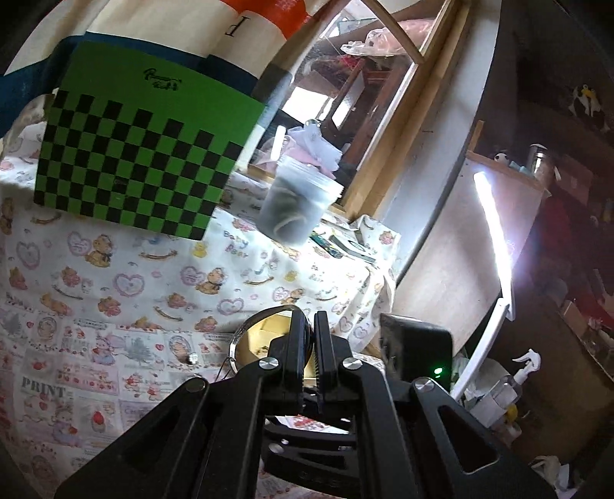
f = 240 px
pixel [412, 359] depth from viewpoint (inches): 4.2
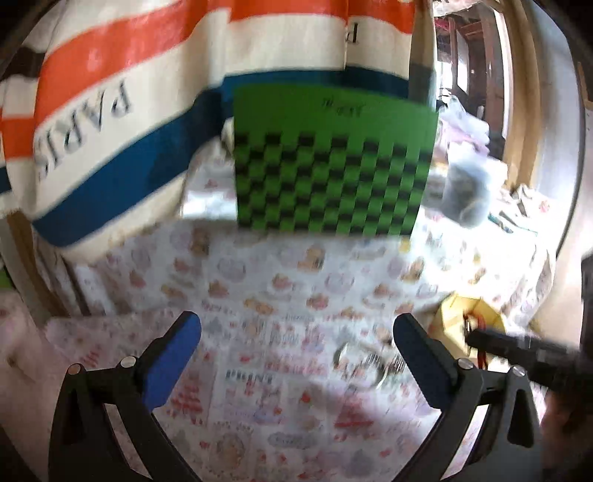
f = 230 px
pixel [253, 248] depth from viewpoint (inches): 10.0
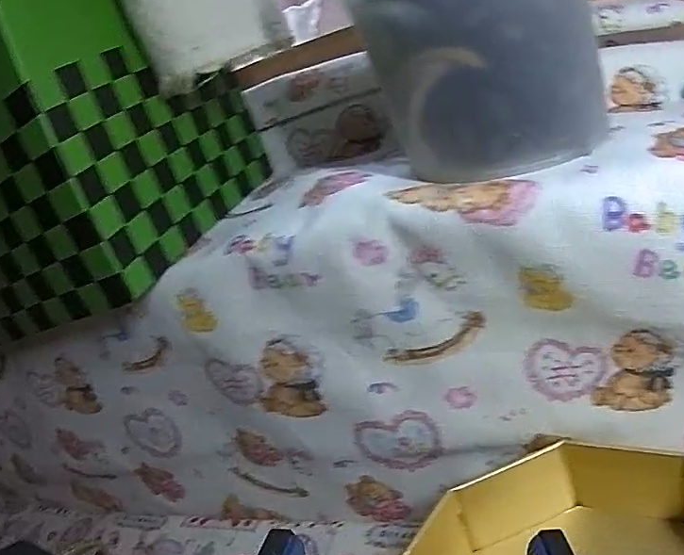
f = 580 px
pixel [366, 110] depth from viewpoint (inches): 11.2
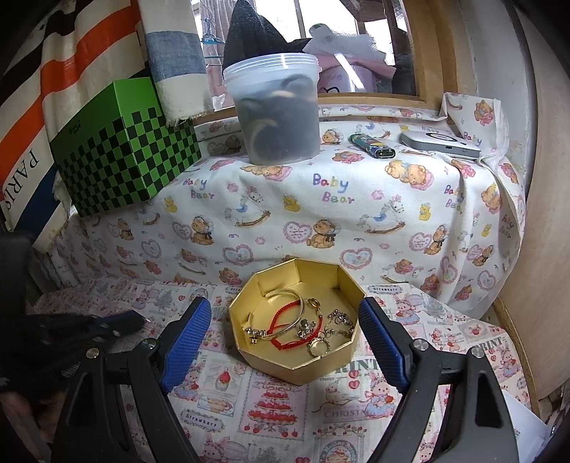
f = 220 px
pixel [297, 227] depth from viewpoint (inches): 8.7
